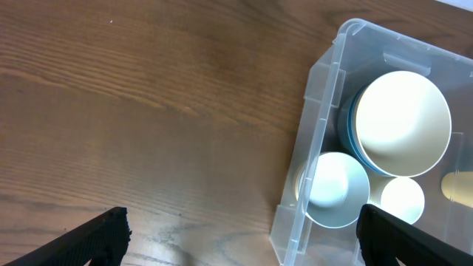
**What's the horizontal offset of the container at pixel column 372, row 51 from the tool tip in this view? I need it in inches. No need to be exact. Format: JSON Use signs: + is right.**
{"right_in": 9}

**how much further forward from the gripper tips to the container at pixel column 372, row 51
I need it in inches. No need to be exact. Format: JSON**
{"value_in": 13}

